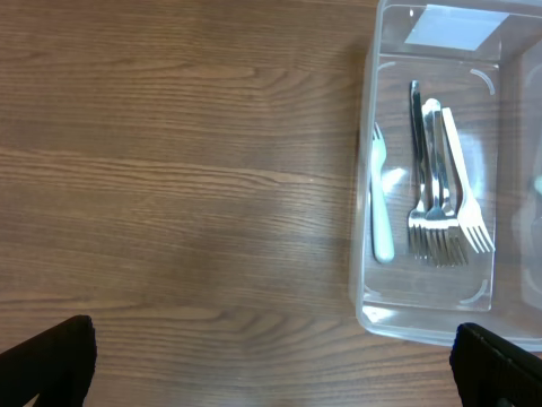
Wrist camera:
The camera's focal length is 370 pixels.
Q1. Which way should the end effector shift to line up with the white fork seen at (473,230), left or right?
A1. Right

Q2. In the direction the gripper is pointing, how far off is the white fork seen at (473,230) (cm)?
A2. 28.3 cm

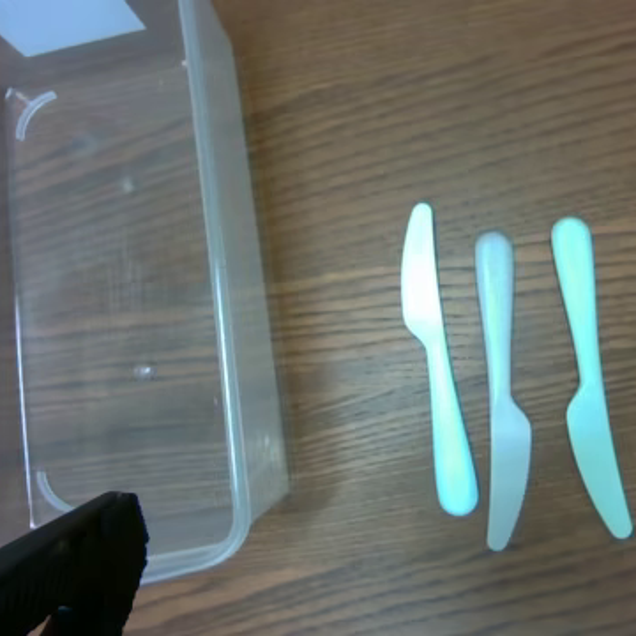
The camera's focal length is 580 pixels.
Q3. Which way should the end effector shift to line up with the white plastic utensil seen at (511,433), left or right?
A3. Right

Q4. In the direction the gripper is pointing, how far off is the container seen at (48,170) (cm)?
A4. 30.5 cm

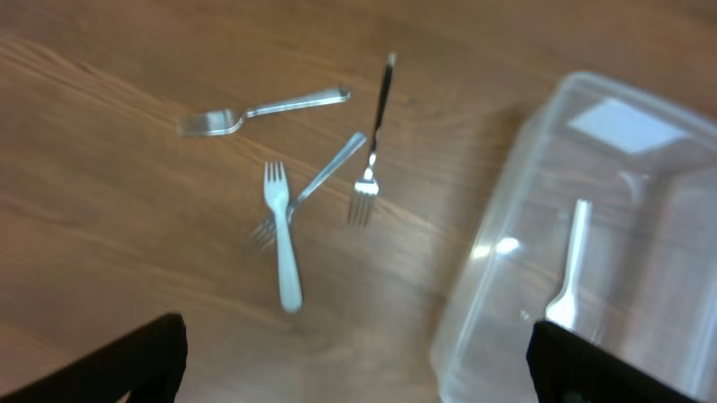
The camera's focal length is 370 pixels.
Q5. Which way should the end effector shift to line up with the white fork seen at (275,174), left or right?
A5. Left

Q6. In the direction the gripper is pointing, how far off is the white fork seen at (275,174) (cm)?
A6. 30.5 cm

